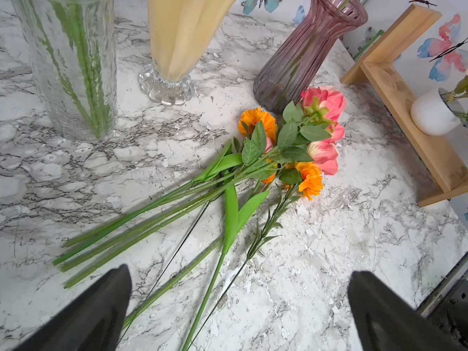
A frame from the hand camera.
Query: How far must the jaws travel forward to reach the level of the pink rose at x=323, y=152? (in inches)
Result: 11.0 in
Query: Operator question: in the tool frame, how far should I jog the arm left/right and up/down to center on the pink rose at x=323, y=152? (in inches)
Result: 5.5 in to the right, then 3.7 in down
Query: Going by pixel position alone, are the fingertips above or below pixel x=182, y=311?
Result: above
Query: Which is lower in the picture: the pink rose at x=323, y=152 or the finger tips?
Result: the finger tips
